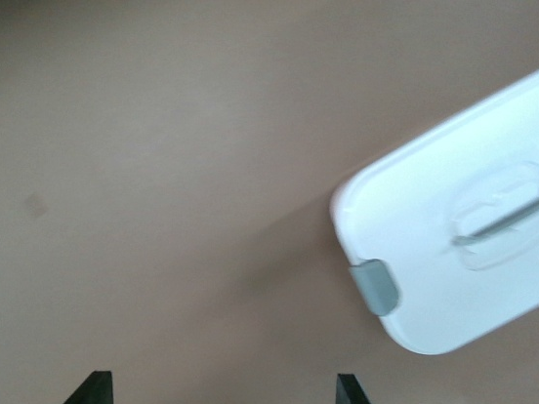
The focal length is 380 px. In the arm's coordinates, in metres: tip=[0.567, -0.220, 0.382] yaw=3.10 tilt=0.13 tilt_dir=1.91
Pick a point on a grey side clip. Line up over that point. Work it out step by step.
Grey side clip: at (374, 287)
Spot straight below the gripper: (229, 227)
Error right in the picture ≈ 0.157 m
Error up in the picture ≈ -0.045 m
Picture right, in the arm's axes = (cos(yaw), sin(yaw)) = (cos(3.10), sin(3.10)) = (-0.999, 0.042)
Picture up, in the arm's axes = (-sin(yaw), cos(yaw)) = (-0.042, -0.999)
Move = error right × picture right + error up × picture up = 0.157 × (-0.999, 0.042) + (-0.045) × (-0.042, -0.999) = (-0.155, 0.052) m
Target = tip + move = (0.567, -0.220) + (-0.155, 0.052) = (0.412, -0.168) m
Distance to move = √((-0.155)² + 0.052²) = 0.163 m
Lined up before the move (within 0.02 m)? 0.163 ≥ 0.02, so no
